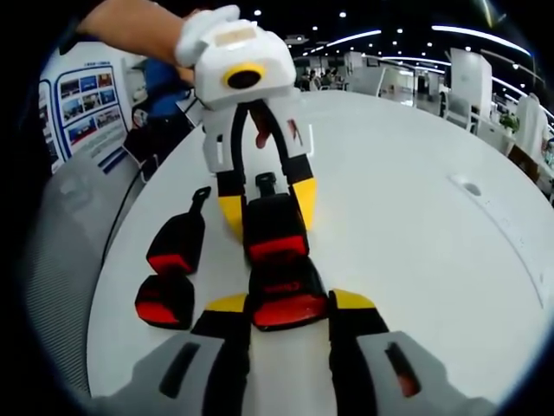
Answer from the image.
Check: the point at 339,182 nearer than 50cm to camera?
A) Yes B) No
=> A
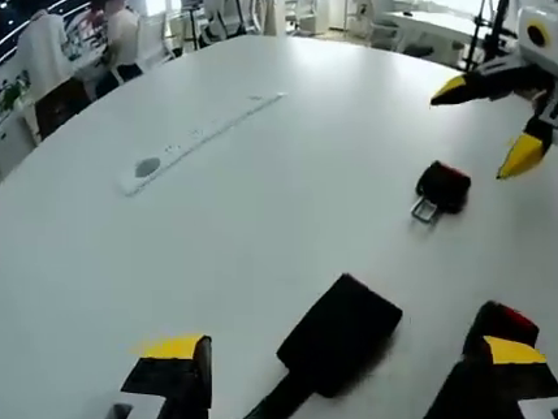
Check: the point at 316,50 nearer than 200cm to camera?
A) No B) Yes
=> B
